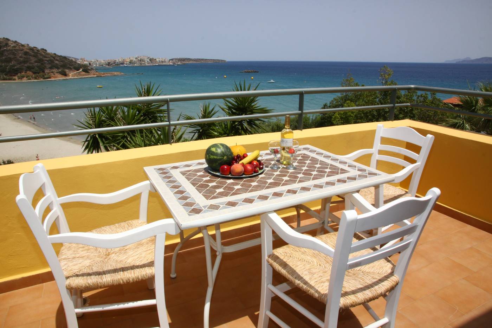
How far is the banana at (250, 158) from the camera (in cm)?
187.8
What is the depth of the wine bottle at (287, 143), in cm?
197.8
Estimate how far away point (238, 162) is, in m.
1.804
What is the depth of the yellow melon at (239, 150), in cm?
193.8
